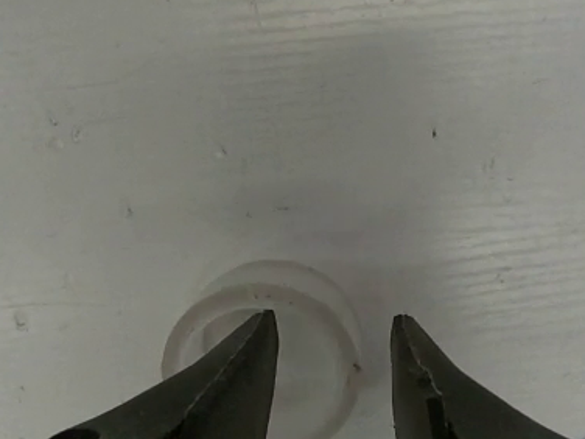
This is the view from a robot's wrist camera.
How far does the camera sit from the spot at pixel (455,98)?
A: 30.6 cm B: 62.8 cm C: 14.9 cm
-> C
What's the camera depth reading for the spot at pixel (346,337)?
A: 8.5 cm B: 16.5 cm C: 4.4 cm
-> B
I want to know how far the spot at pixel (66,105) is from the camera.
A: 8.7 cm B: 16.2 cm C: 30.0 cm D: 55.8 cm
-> B
